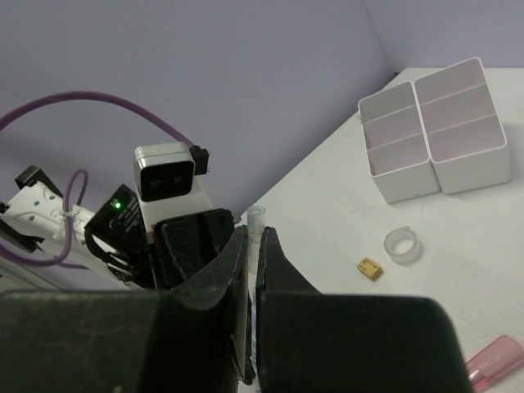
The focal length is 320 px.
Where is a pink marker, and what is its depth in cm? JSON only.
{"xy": [501, 358], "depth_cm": 32.0}
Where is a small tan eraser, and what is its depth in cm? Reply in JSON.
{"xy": [368, 266], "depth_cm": 48.4}
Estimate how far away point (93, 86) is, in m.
0.623
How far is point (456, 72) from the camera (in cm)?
50.1
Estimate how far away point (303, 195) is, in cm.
72.0
